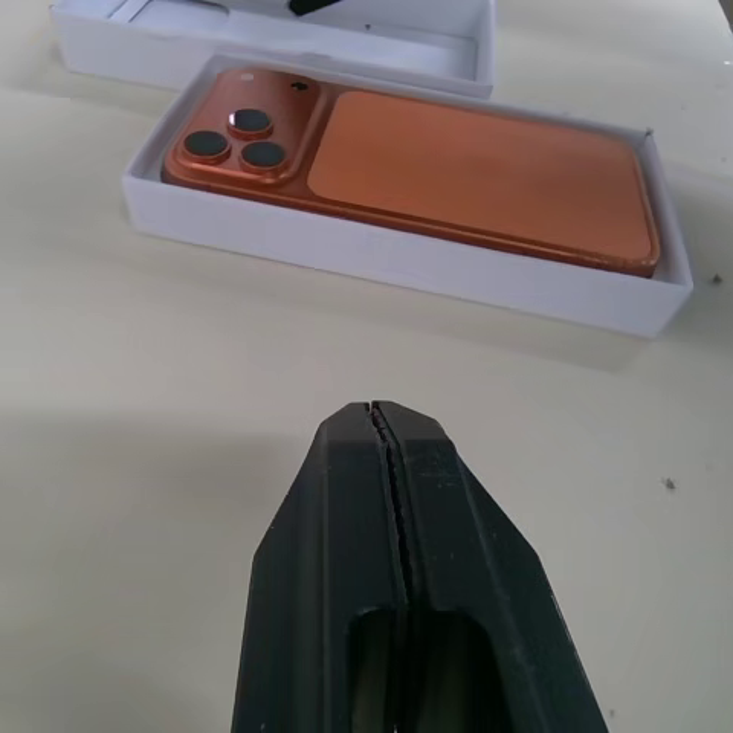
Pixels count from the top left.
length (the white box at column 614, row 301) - 171mm.
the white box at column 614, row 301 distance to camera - 177mm.
